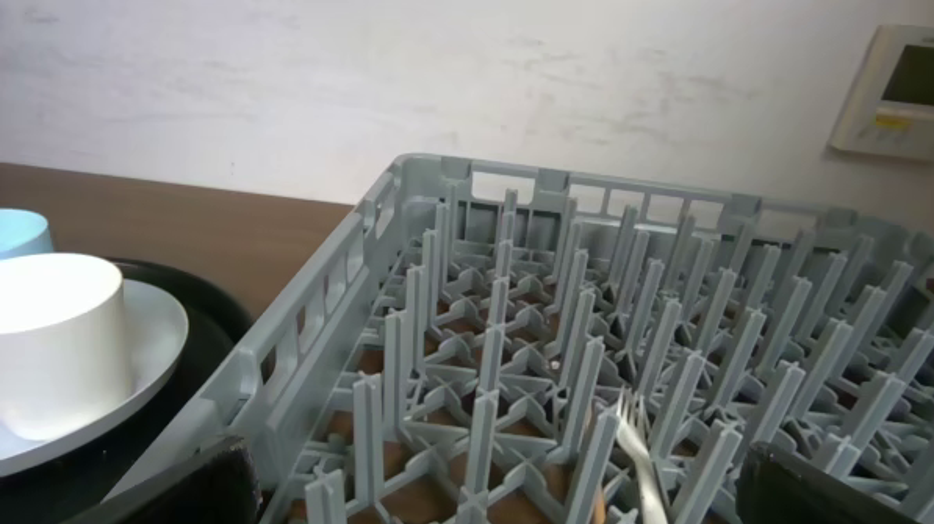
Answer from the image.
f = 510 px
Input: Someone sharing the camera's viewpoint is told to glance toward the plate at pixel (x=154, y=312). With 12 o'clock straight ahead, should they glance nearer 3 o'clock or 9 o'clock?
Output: 9 o'clock
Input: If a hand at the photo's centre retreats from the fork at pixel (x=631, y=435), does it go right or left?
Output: Left
